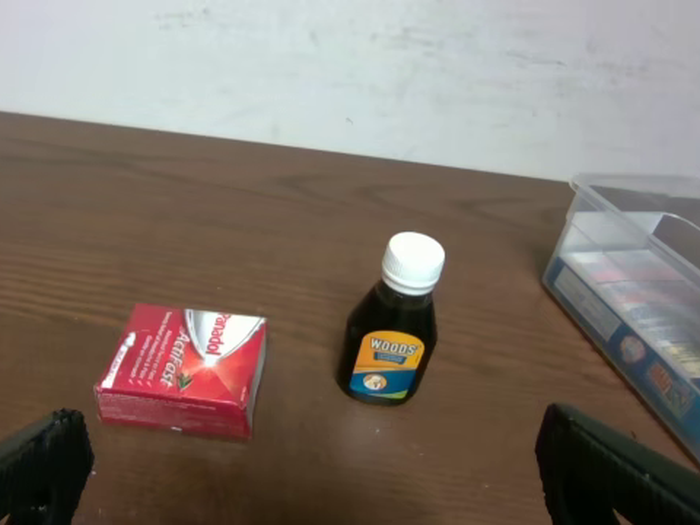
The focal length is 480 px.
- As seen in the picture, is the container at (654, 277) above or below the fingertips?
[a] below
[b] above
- b
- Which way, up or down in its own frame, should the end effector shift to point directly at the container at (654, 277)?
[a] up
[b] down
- b
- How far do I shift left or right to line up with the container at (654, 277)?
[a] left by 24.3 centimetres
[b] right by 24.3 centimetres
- b
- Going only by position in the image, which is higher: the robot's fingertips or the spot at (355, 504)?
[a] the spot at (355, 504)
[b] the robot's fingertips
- b
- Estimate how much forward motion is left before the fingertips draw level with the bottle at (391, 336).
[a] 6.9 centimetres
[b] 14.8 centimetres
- b
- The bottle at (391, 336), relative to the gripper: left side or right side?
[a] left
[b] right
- b
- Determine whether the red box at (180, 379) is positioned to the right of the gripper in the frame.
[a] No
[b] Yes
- a
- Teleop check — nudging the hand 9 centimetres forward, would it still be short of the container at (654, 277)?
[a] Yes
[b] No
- a
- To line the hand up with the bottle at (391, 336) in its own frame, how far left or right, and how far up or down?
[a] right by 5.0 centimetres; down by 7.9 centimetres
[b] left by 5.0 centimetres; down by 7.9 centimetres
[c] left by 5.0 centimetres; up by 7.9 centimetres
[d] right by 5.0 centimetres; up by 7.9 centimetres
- a
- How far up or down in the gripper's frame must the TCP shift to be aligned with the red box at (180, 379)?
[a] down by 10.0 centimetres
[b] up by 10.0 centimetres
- a
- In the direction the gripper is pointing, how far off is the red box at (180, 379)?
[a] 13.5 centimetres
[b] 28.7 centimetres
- a
